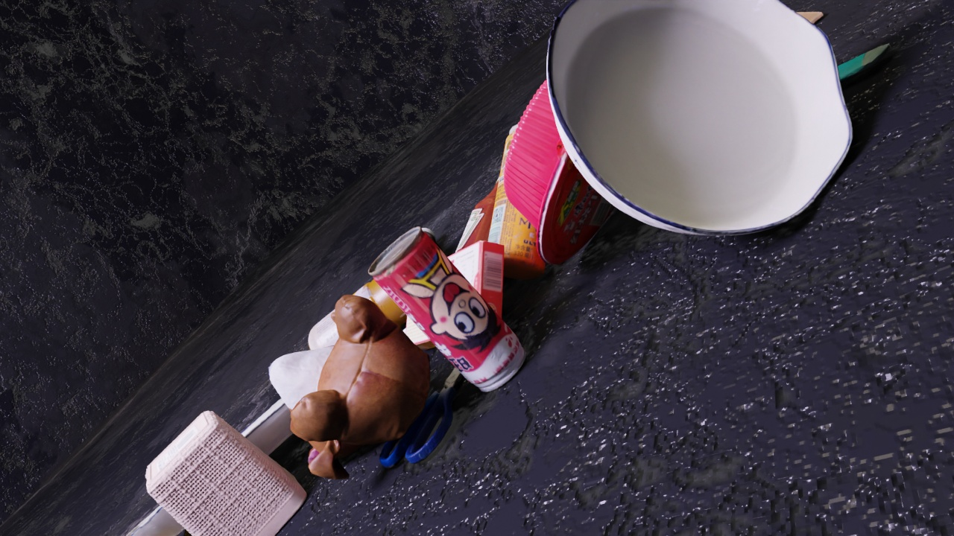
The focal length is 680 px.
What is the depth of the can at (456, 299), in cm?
53.2
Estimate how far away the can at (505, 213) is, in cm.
66.3
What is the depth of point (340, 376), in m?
0.516
